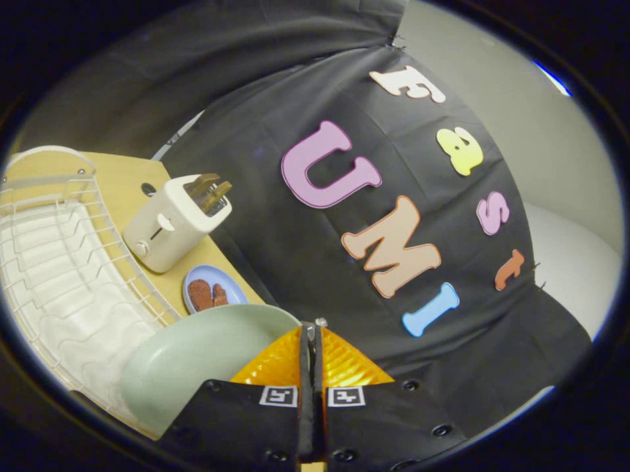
[request] Which one is deeper in the image, pixel (x=151, y=312) or pixel (x=396, y=299)? Answer in a sentence.
[reply] The more distant is pixel (x=396, y=299).
[request] Give the depth of pixel (x=386, y=267) relative to the camera. Answer in a sentence.
[reply] It's roughly 74.1cm from the lens.
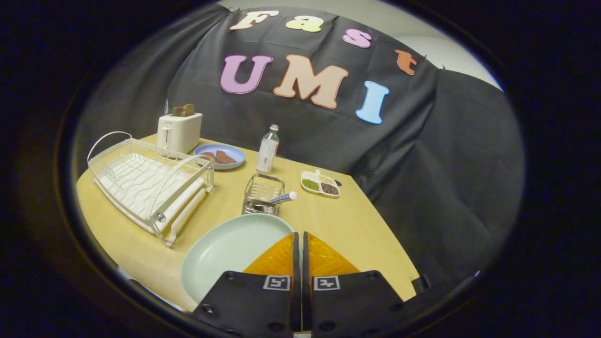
[request] Which one is deeper in the image, pixel (x=335, y=138) or pixel (x=317, y=274)? Answer in a sentence.
[reply] The more distant is pixel (x=335, y=138).
[request] Give the depth of pixel (x=329, y=157) relative to the camera. Answer in a sentence.
[reply] It's roughly 85.2cm from the lens.
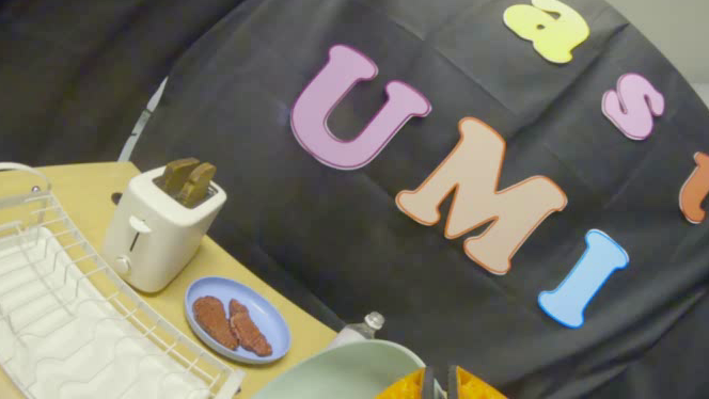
[request] Give the depth of pixel (x=280, y=142) relative to the camera. Answer in a sentence.
[reply] It's roughly 83.9cm from the lens.
